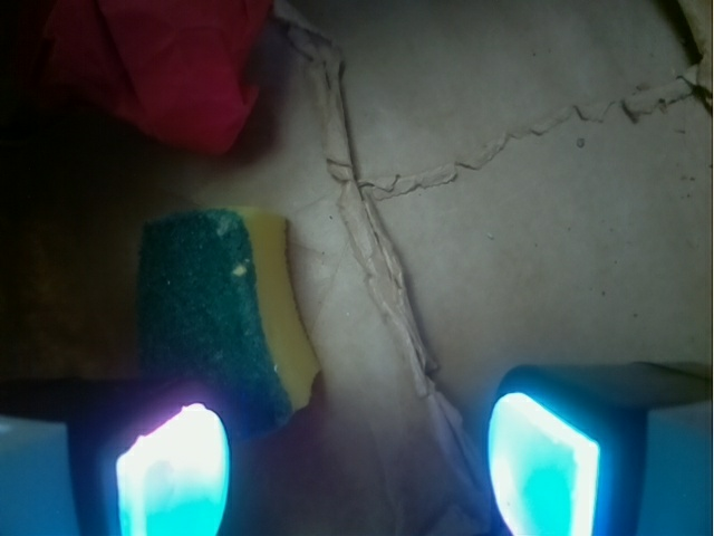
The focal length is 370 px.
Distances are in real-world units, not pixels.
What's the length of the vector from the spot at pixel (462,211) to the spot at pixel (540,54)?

4.8 cm

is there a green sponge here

yes

